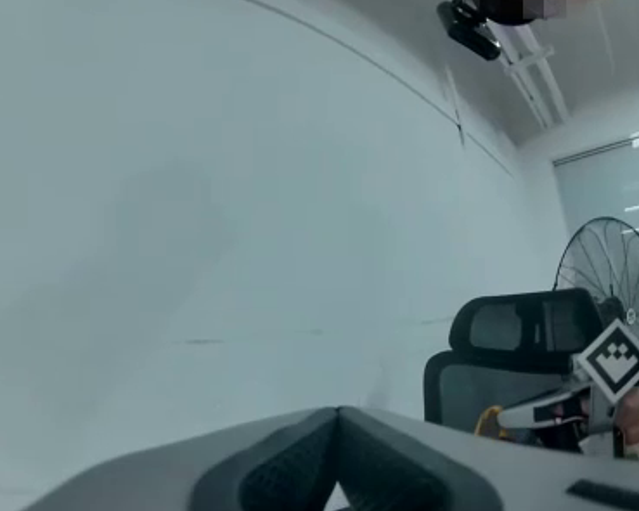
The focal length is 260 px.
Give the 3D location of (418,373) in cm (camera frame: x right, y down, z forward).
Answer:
(34.0, 40.4, 80.6)

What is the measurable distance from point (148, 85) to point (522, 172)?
2.771 metres

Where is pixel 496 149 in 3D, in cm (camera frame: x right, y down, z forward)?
(130.8, -82.4, 167.4)

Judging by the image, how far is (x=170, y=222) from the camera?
504 mm

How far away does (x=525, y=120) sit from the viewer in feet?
6.700

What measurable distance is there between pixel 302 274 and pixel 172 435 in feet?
1.513

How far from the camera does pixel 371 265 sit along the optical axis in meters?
0.771

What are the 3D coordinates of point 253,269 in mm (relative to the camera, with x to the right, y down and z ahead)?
(-149, 30, 581)

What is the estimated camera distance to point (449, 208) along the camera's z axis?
1.085m

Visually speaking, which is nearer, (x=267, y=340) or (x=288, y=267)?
(x=267, y=340)

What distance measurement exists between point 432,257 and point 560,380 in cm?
62.2

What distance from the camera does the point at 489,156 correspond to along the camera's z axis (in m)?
1.531

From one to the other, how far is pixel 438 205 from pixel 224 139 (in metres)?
0.857

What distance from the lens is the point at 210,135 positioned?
0.578 m

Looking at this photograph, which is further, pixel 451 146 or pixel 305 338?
pixel 451 146

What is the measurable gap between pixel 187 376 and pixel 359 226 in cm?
59.4

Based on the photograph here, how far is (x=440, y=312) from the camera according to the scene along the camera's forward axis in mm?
924

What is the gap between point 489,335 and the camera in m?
0.544

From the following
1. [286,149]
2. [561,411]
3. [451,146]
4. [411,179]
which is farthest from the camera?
[451,146]

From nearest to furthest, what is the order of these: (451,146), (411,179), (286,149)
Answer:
(286,149)
(411,179)
(451,146)

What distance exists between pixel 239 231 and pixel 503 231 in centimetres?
158.1

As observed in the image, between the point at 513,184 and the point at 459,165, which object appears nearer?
the point at 459,165

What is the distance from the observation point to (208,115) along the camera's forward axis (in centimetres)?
58.3
